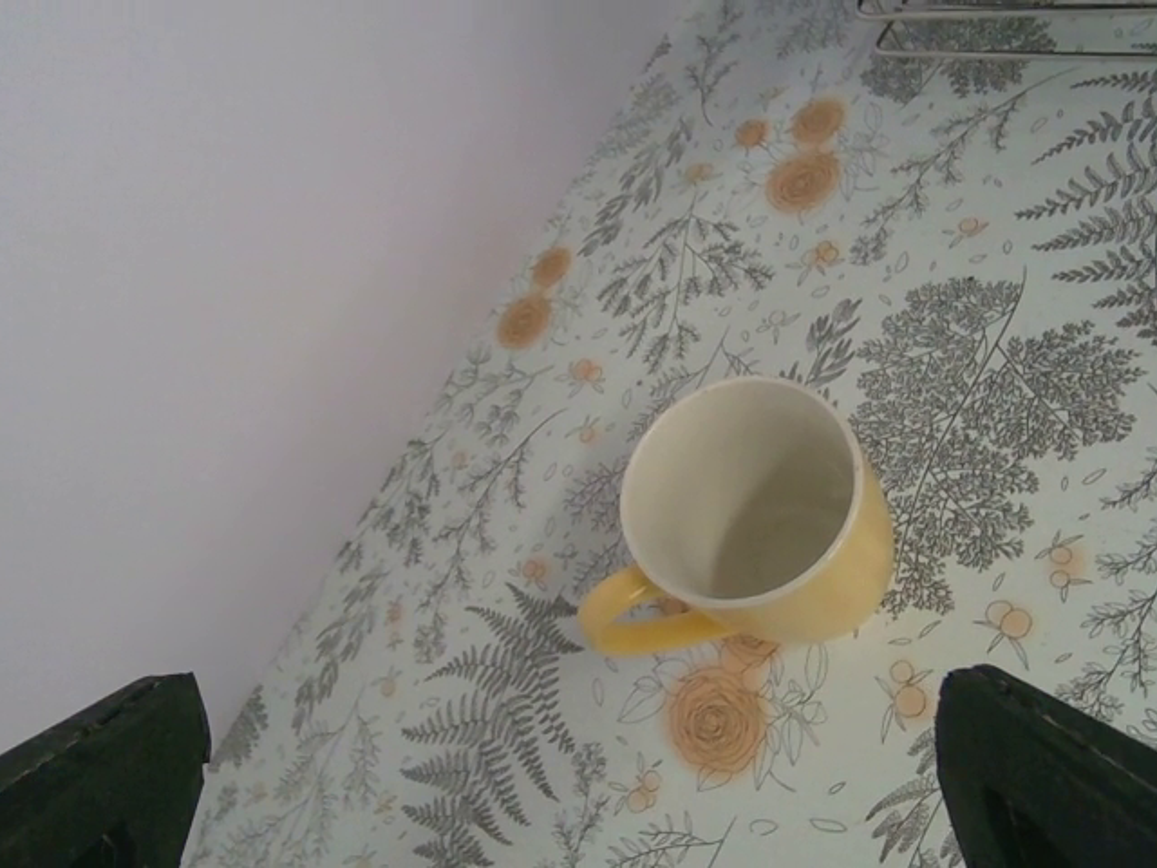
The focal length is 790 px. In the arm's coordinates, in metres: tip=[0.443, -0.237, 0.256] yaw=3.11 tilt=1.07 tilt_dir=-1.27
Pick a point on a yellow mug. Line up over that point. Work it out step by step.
Yellow mug: at (758, 528)
Where the gripper would land: (929, 834)
Gap right in the image ≈ -0.036 m
Gap up in the image ≈ 0.114 m
Image right, in the arm's axes = (cos(yaw), sin(yaw)) = (cos(3.11), sin(3.11)) = (-1.000, 0.032)
Image up, in the arm's axes = (-sin(yaw), cos(yaw)) = (-0.032, -1.000)
Move = gap right × image right + gap up × image up = -0.036 × (-1.000, 0.032) + 0.114 × (-0.032, -1.000) = (0.032, -0.115) m
Target = tip + move = (0.443, -0.237) + (0.032, -0.115) = (0.475, -0.352) m
Distance to move = √(0.032² + (-0.115)²) = 0.119 m
Already lined up (within 0.02 m)? 0.119 ≥ 0.02, so no
